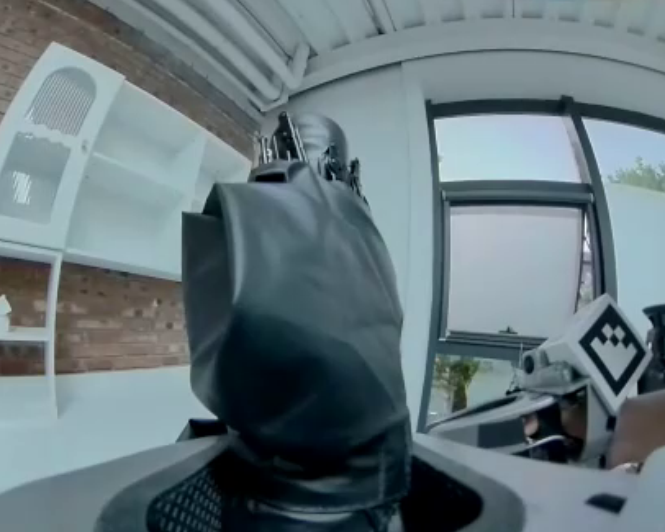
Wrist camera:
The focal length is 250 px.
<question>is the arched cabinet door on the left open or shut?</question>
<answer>The arched cabinet door looks shut.</answer>
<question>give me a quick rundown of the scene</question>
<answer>A dark, smooth covered shape with black mechanical-looking parts at its top stands in the center of a wide-angle view. White shelving against a brick wall is on the left, and dark-framed windows are on the right. A white block with a black and white pixel-style marker sits at the lower right.</answer>
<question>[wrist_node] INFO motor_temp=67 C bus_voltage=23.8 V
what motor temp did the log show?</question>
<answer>The log shows a motor temp of 67 C.</answer>
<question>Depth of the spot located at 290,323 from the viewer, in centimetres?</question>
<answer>Approx. 6.7 cm</answer>
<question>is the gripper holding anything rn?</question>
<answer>I can't see it clearly holding anything; a dark, leathery-looking covered shape fills the middle of the view, but I can't tell if it's being gripped.</answer>
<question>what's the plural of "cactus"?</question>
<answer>Both "cacti" and "cactuses" are accepted plurals.</answer>
